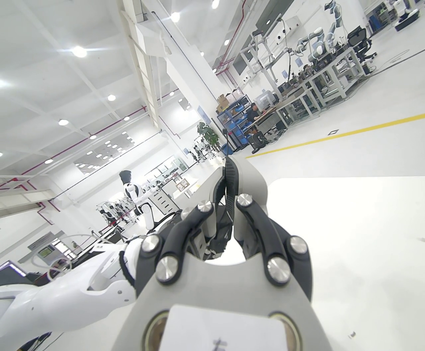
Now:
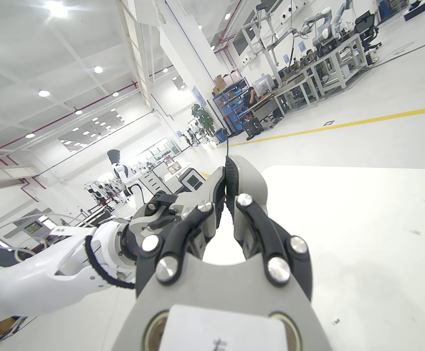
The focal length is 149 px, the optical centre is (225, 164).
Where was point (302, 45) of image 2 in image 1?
[299, 60]
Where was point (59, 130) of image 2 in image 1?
[75, 154]
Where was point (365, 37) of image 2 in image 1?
[359, 49]
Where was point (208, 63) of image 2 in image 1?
[210, 85]
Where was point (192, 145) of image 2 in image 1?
[199, 161]
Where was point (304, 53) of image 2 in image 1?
[301, 68]
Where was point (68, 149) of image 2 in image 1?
[82, 171]
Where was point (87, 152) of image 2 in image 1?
[99, 174]
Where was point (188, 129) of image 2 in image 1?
[195, 146]
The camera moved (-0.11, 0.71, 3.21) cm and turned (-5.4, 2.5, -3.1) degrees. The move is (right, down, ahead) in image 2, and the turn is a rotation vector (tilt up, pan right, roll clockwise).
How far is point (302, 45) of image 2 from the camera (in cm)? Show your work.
Same point in image 1: (299, 60)
Lens distortion: small
Corrected for the turn = (299, 60) rotated by (5.4, -2.5, 3.1) degrees = (302, 45)
Shift in x = 302 - 302 = 0 px, too small to triangulate
Depth ~ 366.6 cm
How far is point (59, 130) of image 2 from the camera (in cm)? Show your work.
Same point in image 1: (75, 154)
Lens distortion: small
Corrected for the turn = (75, 154) rotated by (5.4, -2.5, 3.1) degrees = (60, 130)
Shift in x = 60 - 59 = 1 px, too small to triangulate
Depth ~ 560.3 cm
